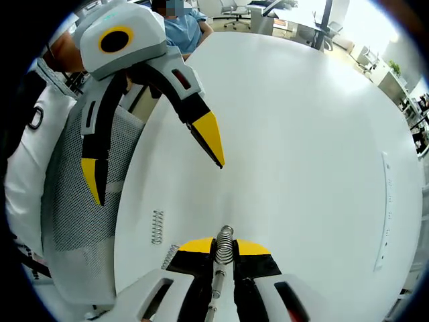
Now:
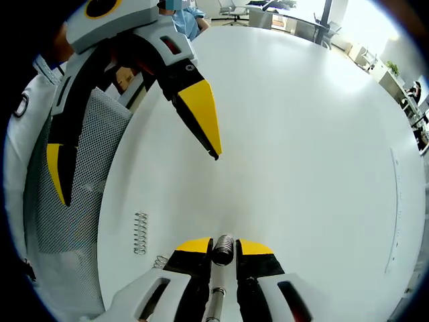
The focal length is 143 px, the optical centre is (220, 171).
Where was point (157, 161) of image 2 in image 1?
[170, 167]
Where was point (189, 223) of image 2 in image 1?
[198, 218]
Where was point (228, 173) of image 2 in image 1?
[230, 177]
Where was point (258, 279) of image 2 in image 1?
on the gripper
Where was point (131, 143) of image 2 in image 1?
[145, 150]
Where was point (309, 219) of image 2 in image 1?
[298, 216]
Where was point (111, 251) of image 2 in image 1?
[129, 244]
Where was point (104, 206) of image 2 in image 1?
[123, 205]
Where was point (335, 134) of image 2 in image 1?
[327, 140]
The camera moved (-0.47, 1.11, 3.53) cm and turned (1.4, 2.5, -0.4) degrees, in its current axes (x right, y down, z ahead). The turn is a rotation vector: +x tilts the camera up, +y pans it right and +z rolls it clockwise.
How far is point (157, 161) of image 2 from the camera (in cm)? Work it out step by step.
Same point in image 1: (170, 167)
Lens distortion: too large to triangulate
Depth by eye ~ 17.3 cm
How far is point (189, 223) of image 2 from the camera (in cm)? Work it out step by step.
Same point in image 1: (198, 218)
Lens distortion: small
Corrected for the turn = (198, 218) rotated by (-1.4, -2.5, 0.4) degrees = (191, 222)
Disparity in x = 191 - 189 = 2 px, too small to triangulate
Depth by eye ~ 14.8 cm
